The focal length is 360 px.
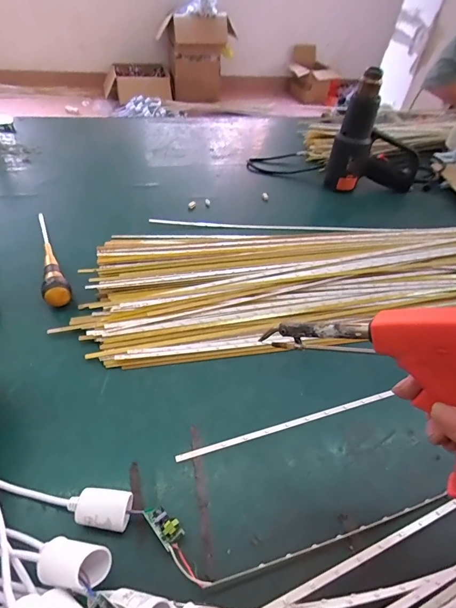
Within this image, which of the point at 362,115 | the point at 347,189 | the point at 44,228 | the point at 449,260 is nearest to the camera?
the point at 449,260

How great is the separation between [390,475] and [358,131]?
61.7 centimetres

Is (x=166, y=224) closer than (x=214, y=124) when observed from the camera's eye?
Yes

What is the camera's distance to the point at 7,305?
1.653 feet

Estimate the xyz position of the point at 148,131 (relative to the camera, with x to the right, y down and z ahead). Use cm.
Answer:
(-21.6, -47.0, 97.8)

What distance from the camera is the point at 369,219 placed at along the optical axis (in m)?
0.807

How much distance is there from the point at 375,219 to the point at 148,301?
57.9cm

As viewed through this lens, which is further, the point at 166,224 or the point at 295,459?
the point at 166,224

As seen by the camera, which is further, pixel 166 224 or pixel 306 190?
pixel 306 190

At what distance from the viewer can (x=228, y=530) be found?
1.076 ft

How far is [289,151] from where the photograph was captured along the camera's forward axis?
123.0cm

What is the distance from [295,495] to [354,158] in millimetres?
655

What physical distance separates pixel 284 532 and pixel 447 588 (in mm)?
131

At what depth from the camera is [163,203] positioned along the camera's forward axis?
0.728 m

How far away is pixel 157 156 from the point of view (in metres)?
0.856

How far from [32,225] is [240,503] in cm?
55.5

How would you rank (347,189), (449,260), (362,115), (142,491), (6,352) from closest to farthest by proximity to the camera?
(142,491) < (6,352) < (449,260) < (362,115) < (347,189)

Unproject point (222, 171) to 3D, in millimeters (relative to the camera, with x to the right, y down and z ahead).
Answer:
(-13, -307, 831)

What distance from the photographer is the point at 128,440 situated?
0.373 m

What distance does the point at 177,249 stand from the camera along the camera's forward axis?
21.06 inches

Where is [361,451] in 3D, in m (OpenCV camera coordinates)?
(0.144, 0.159, 0.388)

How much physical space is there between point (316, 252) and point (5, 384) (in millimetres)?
451

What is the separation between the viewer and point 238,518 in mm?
336
